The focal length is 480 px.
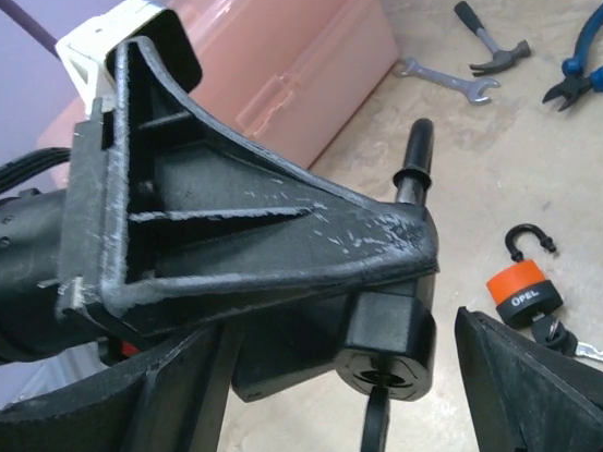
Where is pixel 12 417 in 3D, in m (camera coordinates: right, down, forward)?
(-0.034, 0.023, 0.059)

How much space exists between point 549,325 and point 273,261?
27.3 centimetres

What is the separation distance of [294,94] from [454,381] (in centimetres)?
35.0

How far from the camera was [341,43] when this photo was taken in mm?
556

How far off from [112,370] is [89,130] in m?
0.097

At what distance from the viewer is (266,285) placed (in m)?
0.118

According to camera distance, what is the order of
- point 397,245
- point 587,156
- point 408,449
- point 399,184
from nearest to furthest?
point 397,245, point 399,184, point 408,449, point 587,156

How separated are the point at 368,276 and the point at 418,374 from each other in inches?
1.21

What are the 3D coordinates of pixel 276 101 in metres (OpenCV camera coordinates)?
(-0.027, -0.139, 0.534)

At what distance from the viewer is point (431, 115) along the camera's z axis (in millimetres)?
540

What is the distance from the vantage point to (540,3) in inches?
21.08

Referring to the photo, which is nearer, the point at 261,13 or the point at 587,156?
the point at 587,156

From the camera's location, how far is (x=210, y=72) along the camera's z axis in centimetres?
49.7

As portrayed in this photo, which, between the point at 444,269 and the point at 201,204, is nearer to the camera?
the point at 201,204

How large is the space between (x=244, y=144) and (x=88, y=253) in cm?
5.2

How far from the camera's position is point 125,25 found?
20.0 centimetres

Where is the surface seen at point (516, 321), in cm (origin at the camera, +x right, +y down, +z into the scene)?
(16.1, 7.2, 33.9)

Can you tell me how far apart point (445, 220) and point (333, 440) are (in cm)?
22.2

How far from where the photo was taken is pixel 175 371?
98 millimetres

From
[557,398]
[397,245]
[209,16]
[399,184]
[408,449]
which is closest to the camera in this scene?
[557,398]

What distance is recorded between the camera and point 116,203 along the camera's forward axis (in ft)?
0.409

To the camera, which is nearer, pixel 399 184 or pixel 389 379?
pixel 389 379

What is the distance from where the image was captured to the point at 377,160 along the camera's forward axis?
0.550 meters
